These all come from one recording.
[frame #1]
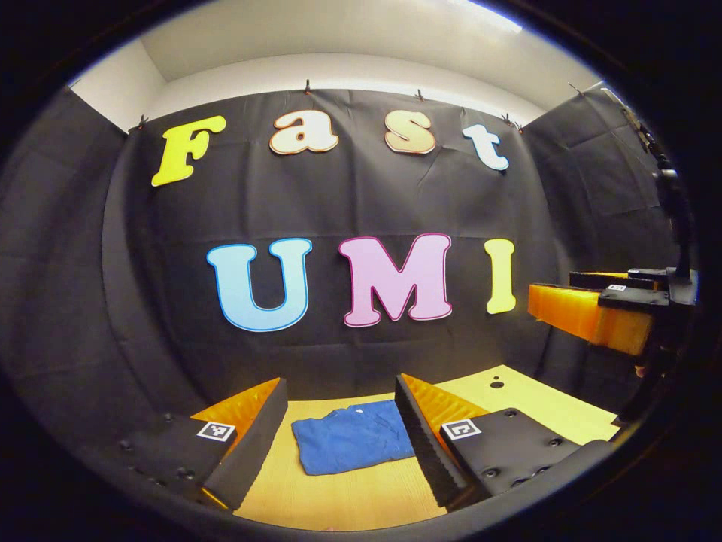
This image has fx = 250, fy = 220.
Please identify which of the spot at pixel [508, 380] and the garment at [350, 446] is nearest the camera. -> the garment at [350, 446]
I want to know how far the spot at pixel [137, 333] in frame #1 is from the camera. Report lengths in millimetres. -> 575 millimetres
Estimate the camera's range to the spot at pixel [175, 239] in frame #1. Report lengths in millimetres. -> 644 millimetres
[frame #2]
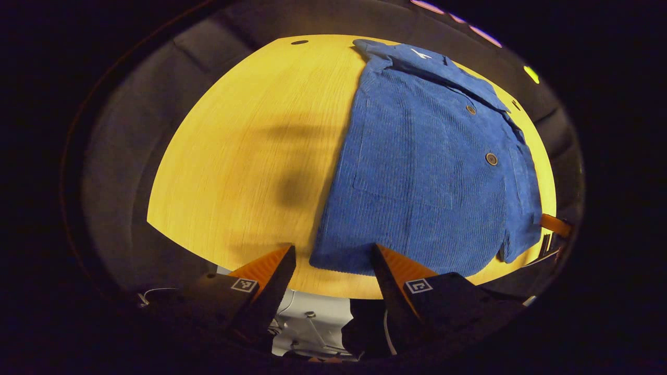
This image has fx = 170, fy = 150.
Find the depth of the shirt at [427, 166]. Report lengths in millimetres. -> 163 millimetres
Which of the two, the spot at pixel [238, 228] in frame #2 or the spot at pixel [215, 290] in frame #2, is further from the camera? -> the spot at pixel [238, 228] in frame #2
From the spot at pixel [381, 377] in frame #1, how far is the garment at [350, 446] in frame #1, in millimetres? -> 302 millimetres
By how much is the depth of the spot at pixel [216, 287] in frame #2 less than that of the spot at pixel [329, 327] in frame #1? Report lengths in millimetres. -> 678 millimetres
